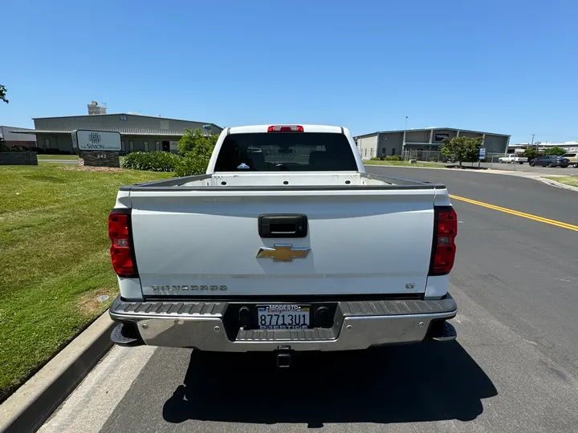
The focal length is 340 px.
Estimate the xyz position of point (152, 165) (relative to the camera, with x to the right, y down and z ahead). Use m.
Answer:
(-8.09, -3.03, 19.98)

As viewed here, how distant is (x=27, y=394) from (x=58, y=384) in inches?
8.0

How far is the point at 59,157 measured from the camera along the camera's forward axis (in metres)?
40.3

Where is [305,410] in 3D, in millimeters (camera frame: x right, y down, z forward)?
(123, 1455, 2521)

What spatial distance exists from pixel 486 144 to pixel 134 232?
88.0m

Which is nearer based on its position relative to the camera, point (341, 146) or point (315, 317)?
point (315, 317)

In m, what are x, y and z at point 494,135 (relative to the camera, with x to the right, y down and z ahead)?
(46.84, -18.35, 76.44)

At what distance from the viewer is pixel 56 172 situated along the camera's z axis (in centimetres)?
1323

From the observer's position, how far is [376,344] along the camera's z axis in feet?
7.39

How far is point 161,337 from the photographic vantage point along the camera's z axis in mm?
2244

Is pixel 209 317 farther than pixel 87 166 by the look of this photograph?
No

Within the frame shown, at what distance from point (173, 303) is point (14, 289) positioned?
3.18m

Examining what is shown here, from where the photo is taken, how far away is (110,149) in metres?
16.9

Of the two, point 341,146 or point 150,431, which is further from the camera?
point 341,146

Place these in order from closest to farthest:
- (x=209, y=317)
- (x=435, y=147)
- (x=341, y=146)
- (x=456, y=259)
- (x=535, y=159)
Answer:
(x=209, y=317), (x=341, y=146), (x=456, y=259), (x=535, y=159), (x=435, y=147)

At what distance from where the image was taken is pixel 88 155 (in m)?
16.3

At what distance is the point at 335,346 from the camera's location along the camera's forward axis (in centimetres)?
225

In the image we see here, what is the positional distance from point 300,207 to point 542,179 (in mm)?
28638

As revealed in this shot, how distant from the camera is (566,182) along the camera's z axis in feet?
69.5

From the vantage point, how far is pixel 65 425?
2377mm

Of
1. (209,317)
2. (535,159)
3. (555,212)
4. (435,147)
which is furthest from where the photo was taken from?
(435,147)

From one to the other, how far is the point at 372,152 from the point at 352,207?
79.9m

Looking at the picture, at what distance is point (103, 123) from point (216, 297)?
6232 centimetres
